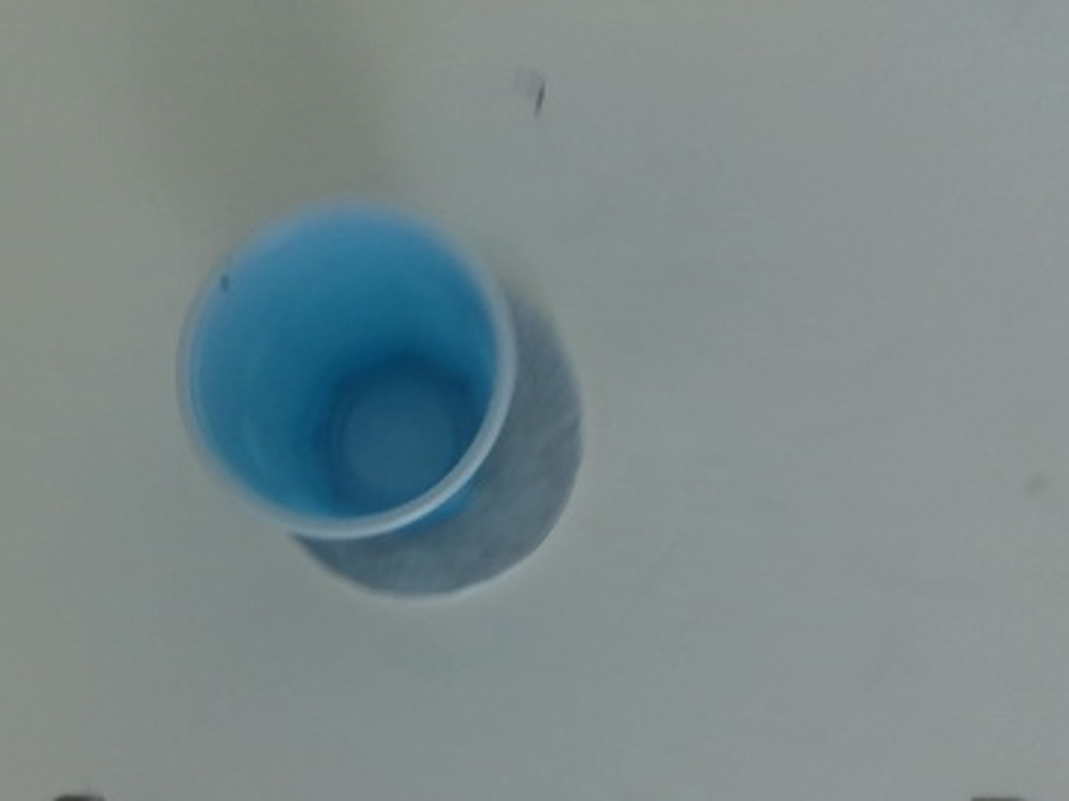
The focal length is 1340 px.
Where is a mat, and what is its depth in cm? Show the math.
Position in the image: (519, 486)
Edges: (377, 591), (566, 358)
Size in pixels = sqrt((566 - 377)^2 + (591 - 358)^2) = 300 px
Actual size: about 8.2 cm
Depth = focal length * actual size / size in pixels = 1340 * 8.2 / 300 = 36.6 cm
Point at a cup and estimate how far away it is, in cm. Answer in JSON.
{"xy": [346, 364], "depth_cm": 36.2}
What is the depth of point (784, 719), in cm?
34.8
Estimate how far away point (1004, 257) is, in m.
0.360
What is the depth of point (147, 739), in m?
0.367
